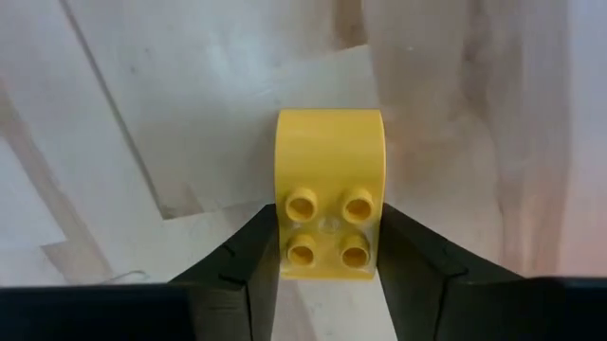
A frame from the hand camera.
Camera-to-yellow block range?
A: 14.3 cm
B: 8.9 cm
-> B
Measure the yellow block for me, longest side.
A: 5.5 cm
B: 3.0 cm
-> A
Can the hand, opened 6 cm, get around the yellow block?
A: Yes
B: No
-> A
